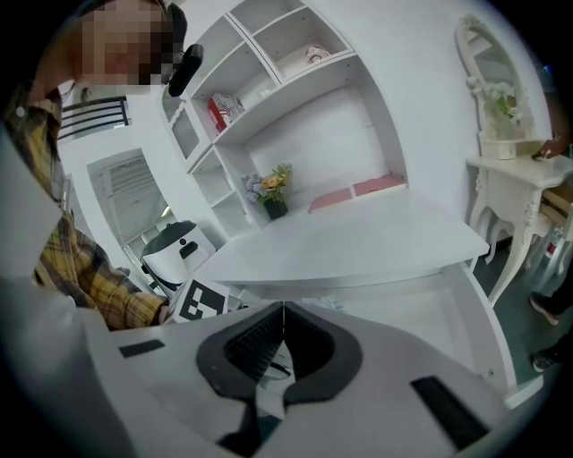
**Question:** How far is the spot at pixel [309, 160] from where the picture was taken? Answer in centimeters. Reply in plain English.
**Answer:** From the lens, the spot at pixel [309, 160] is about 66.1 centimeters away.

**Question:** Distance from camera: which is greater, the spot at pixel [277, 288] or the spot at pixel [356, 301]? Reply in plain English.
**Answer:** From the camera's viewpoint, the farther of the spot at pixel [277, 288] and the spot at pixel [356, 301] is the spot at pixel [277, 288].

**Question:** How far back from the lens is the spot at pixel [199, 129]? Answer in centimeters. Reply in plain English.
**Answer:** The camera sees the spot at pixel [199, 129] at a depth of 49.0 centimeters.

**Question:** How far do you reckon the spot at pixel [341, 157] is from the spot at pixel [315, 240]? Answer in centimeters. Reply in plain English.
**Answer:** The estimated distance from the spot at pixel [315, 240] to the spot at pixel [341, 157] is 49.6 centimeters.

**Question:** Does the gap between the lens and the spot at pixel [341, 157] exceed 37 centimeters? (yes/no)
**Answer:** yes

